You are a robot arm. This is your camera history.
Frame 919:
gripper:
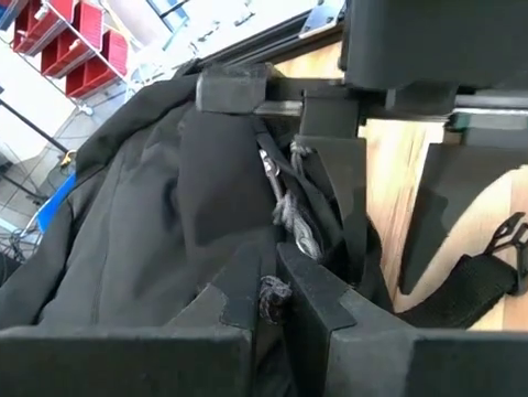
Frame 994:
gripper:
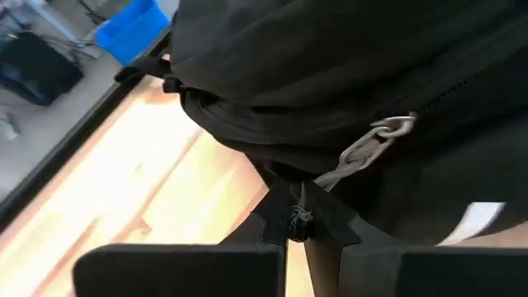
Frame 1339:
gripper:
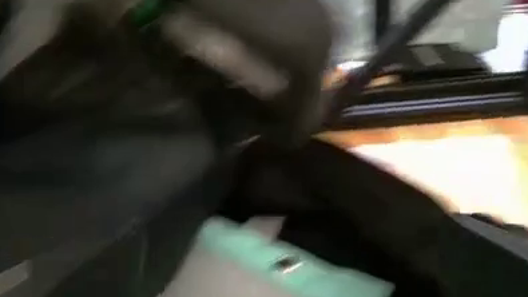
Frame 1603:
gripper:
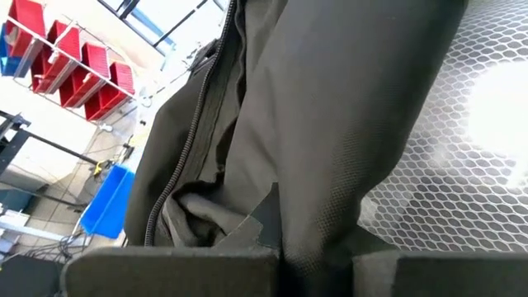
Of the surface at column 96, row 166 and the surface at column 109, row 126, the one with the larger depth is the surface at column 109, row 126.
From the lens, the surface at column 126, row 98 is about 347 cm away.
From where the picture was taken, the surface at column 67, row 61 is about 298 cm away.
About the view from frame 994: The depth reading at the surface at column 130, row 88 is 42 cm.
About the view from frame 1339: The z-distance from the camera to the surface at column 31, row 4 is 13 cm.
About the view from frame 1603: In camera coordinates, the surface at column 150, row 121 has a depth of 314 cm.
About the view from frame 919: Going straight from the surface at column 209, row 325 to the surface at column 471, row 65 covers 9 cm.
